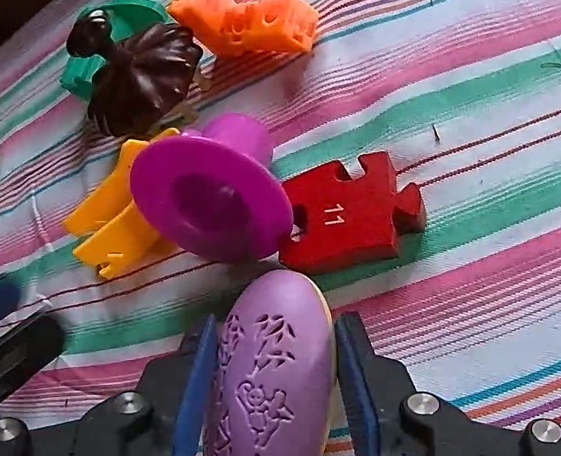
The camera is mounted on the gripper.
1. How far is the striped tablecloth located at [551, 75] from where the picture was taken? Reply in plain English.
From where the picture was taken, the striped tablecloth located at [551, 75] is about 12.4 centimeters away.
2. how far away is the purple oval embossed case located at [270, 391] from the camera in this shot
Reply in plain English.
Measured from the camera, the purple oval embossed case located at [270, 391] is 10.6 centimeters away.
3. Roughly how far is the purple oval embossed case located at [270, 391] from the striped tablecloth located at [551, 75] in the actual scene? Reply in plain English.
Between the purple oval embossed case located at [270, 391] and the striped tablecloth located at [551, 75], the distance is 14.3 centimeters.
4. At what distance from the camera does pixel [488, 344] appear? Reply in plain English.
Pixel [488, 344] lies at roughly 11.0 centimeters from the camera.
